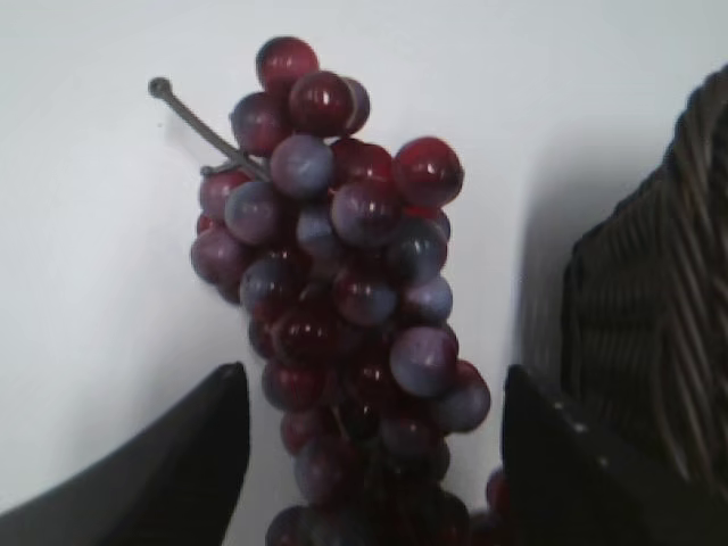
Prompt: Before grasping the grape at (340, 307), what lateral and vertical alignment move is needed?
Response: 0.4 inches to the left, 0.2 inches up

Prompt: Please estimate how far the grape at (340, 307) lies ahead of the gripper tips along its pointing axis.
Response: about 1.4 inches

